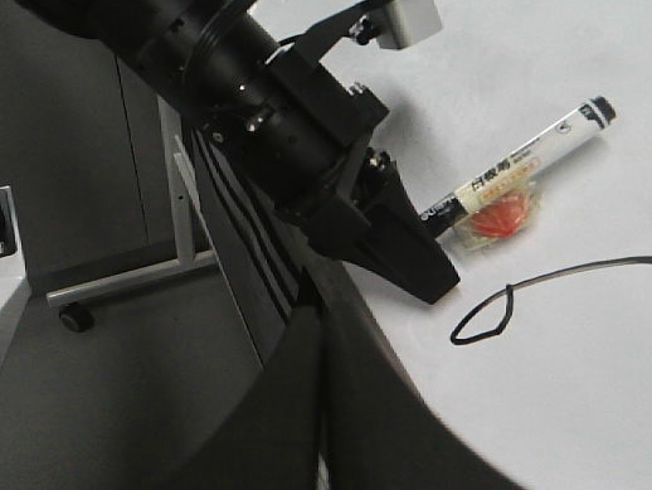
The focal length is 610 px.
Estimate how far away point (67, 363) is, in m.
1.532
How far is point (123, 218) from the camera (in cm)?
153.2
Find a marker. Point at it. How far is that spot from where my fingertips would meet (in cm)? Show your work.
Where the fingertips would meet: pixel (331, 352), depth ~ 11.7 cm
Marker: pixel (524, 166), depth ~ 30.3 cm
Ahead = object depth - fingertip depth = 30.3 - 11.7 = 18.6 cm
Right of the fingertips ~ 9.6 cm
Down from the fingertips ~ -4.0 cm
Distance = sqrt(ahead**2 + right**2 + down**2) = sqrt(18.6**2 + 9.6**2 + (-4.0)**2) = 21.3 cm
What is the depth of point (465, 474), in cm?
6.3
